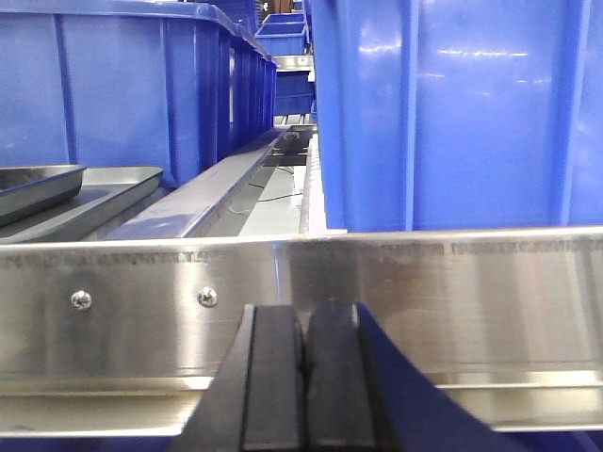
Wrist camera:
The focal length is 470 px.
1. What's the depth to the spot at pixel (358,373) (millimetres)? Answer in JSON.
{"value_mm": 87}
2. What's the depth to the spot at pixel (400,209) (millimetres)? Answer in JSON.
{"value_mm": 228}
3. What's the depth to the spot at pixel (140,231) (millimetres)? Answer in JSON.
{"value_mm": 242}
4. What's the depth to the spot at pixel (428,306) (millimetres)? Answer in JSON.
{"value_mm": 210}
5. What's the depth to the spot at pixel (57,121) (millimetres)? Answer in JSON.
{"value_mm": 447}
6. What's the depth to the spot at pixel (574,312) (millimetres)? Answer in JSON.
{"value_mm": 209}
